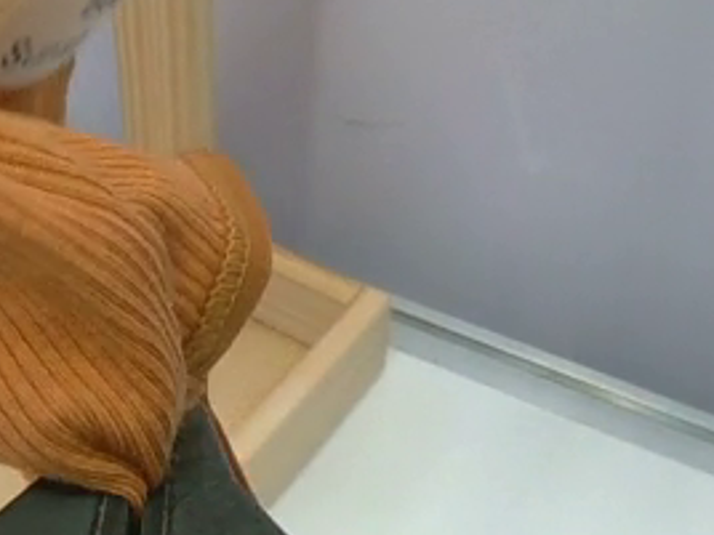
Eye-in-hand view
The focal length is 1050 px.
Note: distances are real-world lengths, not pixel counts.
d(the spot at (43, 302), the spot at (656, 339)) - 20 in
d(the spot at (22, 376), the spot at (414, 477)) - 16 in
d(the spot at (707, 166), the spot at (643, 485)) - 6 in
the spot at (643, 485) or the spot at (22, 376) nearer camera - the spot at (22, 376)
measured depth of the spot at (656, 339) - 23 in
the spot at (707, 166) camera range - 20 in
